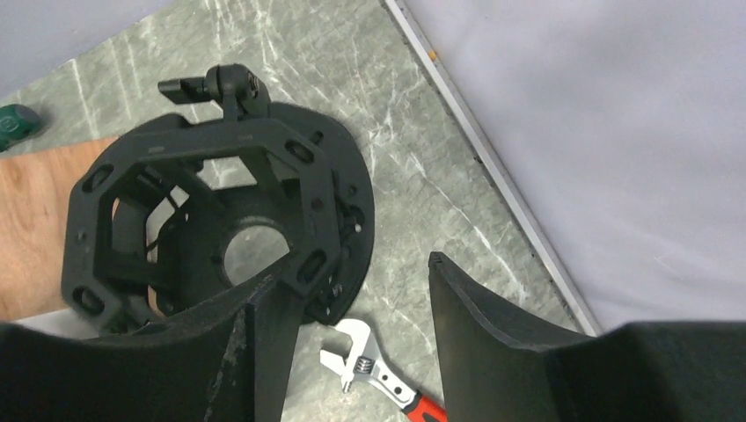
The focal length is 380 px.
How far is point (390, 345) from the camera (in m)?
0.43
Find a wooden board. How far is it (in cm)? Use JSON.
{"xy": [40, 175], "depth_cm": 40.5}
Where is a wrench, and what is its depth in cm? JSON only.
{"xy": [363, 367], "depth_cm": 41.7}
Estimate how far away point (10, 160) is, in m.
0.40
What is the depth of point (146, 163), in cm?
12.4
